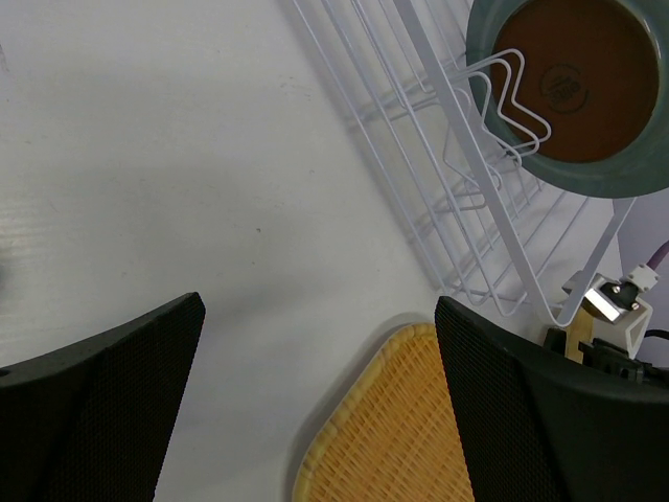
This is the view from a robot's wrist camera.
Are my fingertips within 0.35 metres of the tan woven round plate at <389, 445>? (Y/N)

Y

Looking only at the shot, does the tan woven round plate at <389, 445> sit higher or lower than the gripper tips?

Lower

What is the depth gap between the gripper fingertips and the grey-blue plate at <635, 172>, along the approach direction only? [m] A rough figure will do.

0.16 metres

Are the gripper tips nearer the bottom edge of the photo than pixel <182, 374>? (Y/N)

N

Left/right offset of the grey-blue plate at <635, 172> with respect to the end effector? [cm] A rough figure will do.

Right: 23 centimetres

